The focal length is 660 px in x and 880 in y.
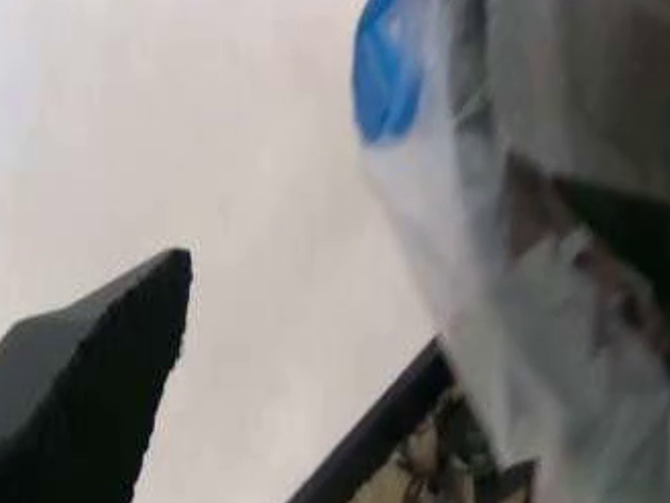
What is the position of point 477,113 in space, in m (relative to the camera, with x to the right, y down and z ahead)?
(0.031, -0.022, 0.139)

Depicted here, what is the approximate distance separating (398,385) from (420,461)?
59 mm

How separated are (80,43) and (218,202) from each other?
101 mm

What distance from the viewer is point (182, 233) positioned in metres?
0.393

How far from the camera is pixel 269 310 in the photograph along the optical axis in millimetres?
446

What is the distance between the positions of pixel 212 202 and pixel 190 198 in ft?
0.045

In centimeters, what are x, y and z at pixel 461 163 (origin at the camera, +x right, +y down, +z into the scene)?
(2.7, -1.4, 13.6)

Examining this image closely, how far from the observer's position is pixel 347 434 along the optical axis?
0.539 m

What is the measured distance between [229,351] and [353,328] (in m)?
0.093

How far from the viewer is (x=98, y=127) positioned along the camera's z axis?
346 millimetres

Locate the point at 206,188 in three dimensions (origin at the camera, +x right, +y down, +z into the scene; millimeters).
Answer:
(-72, -27, 386)

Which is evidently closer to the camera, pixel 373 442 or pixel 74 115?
pixel 74 115

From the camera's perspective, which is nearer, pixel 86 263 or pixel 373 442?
pixel 86 263

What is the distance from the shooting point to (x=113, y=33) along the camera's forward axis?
12.92 inches

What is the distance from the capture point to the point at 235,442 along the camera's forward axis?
0.489 m

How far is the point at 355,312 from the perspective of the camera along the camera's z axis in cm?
48.0

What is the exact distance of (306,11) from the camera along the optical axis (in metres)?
0.361

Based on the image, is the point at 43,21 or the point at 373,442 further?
the point at 373,442

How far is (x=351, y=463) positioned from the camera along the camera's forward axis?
0.556 metres

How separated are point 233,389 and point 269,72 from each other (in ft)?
0.583

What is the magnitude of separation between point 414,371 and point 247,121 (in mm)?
235
